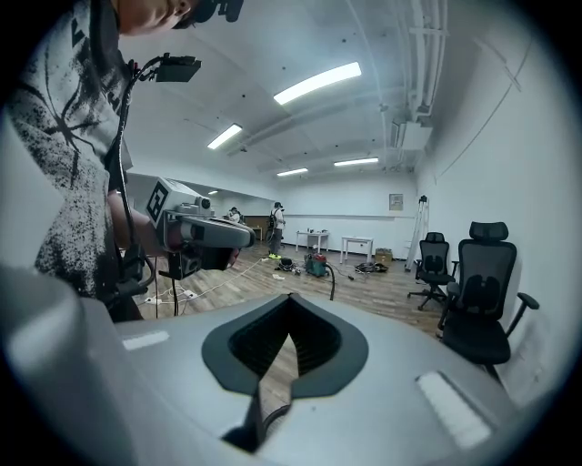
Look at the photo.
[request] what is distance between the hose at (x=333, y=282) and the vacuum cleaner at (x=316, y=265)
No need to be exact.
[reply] It's about 48 cm.
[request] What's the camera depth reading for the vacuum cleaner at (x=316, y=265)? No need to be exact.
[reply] I'd say 270 cm.
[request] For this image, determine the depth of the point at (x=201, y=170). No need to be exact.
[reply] The depth is 367 cm.
